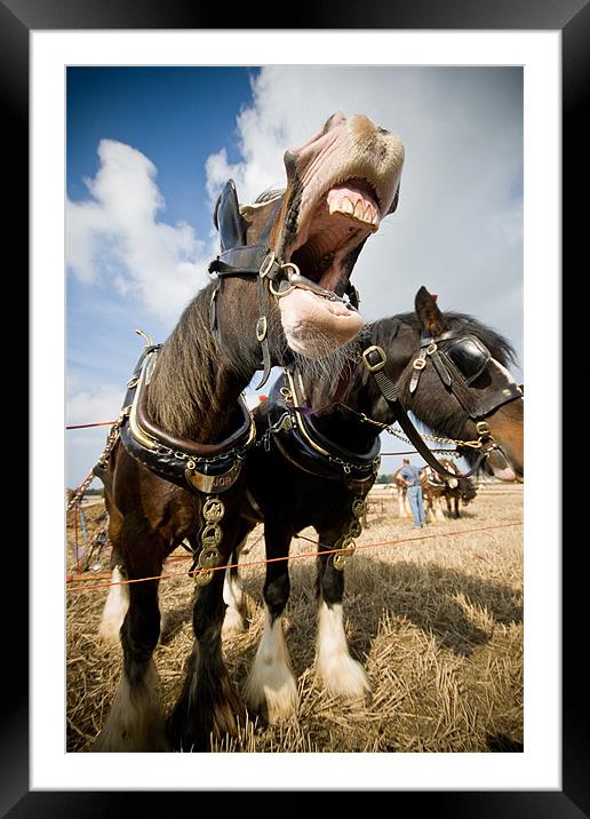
Please report the distance between the lens and the horse seen at 215,419. The horse seen at 215,419 sits about 4.3 ft away.
